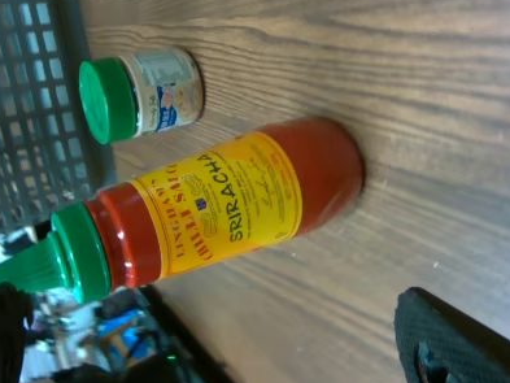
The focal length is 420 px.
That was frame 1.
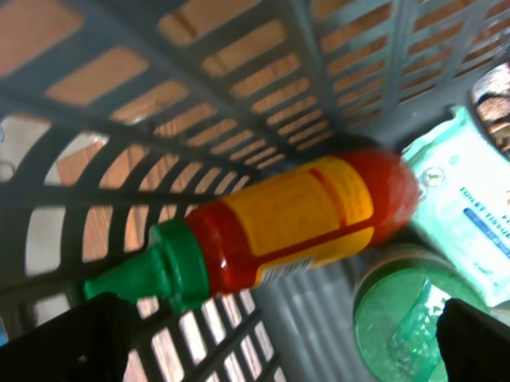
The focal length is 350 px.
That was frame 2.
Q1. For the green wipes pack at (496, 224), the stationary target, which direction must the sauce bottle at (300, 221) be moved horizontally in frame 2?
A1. Right

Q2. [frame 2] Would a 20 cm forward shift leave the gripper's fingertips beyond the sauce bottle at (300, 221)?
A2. Yes

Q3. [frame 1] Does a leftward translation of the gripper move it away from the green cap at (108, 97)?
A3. No

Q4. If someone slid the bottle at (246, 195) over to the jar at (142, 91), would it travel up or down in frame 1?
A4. Up

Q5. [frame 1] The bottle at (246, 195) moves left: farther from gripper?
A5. No

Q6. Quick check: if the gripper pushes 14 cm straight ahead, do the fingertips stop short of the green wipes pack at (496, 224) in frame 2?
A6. No

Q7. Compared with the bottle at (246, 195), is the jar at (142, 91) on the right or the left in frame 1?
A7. Left

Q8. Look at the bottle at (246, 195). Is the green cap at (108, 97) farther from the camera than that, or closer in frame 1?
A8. Farther

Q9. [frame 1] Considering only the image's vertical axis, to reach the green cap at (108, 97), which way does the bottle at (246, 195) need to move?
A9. Up

